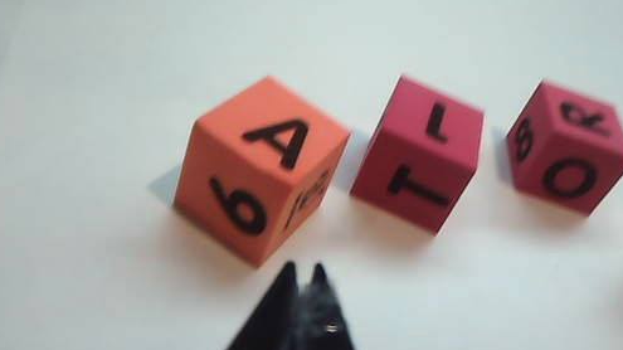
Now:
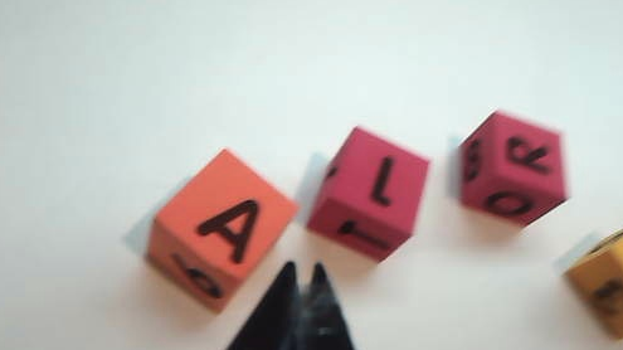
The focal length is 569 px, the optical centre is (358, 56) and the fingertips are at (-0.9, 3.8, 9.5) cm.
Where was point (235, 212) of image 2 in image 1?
[283, 127]
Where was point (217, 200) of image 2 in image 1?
[263, 115]
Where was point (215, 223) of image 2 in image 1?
[263, 133]
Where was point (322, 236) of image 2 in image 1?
[367, 202]
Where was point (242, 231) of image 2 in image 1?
[291, 144]
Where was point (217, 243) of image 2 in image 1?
[265, 151]
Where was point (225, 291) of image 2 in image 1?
[272, 214]
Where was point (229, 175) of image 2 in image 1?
[274, 97]
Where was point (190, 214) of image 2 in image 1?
[235, 122]
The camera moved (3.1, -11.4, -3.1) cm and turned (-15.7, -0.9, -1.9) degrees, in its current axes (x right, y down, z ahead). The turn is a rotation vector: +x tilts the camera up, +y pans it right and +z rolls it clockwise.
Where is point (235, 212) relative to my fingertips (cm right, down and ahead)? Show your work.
Match in image 1: (283, 127)
Lens distortion: small
Without the rotation = (283, 127) rotated by (15.7, 0.9, 1.9) degrees = (292, -32)
Parallax in y = -32 − 212 = -244 px
Pixels from centre = -32 − 56 = -88 px
Depth = (focal length × move down − pixels from centre × move ahead) / parallax = (569 × (-11.4) − (-88) × (-3.1)) / (-244) = (-6486.6 − 272.8) / (-244) = -6759.4 / (-244) = 27.7 cm
Right of the camera = (x − centre x) × depth / focal length = (235 − 358) × 27.7 / 569 = -6.0 cm
Down from the camera = (y − centre y) × depth / focal length = (212 − 56) × 27.7 / 569 = 7.6 cm
From the fingertips = (right, down, depth) − fingertips = (-6.0, 7.6, 27.7) − (-0.9, 3.8, 9.5) = (-5.1, 3.8, 18.2) cm
Is that point where the fingertips would close? no
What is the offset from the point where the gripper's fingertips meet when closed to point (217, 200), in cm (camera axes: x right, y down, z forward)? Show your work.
Match in image 1: (263, 115)
Lens distortion: small
Without the rotation = (263, 115) rotated by (15.7, 0.9, 1.9) degrees = (272, -45)
Parallax in y = -45 − 200 = -245 px
Pixels from centre = -45 − 56 = -101 px
Depth = (focal length × move down − pixels from centre × move ahead) / parallax = (569 × (-11.4) − (-101) × (-3.1)) / (-245) = (-6486.6 − 313.1) / (-245) = -6799.7 / (-245) = 27.8 cm
Right of the camera = (x − centre x) × depth / focal length = (217 − 358) × 27.8 / 569 = -6.9 cm
Down from the camera = (y − centre y) × depth / focal length = (200 − 56) × 27.8 / 569 = 7.0 cm
From the fingertips = (right, down, depth) − fingertips = (-6.9, 7.0, 27.8) − (-0.9, 3.8, 9.5) = (-6.0, 3.2, 18.3) cm
Is that point where the fingertips would close? no
